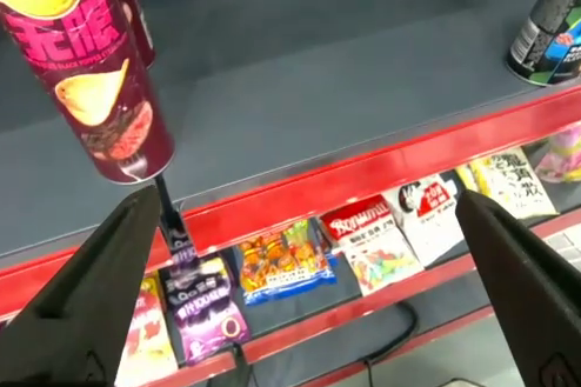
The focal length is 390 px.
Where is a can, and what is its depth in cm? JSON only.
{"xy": [72, 34], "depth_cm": 20.3}
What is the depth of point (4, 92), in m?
0.366
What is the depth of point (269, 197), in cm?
29.9
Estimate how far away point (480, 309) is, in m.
1.071
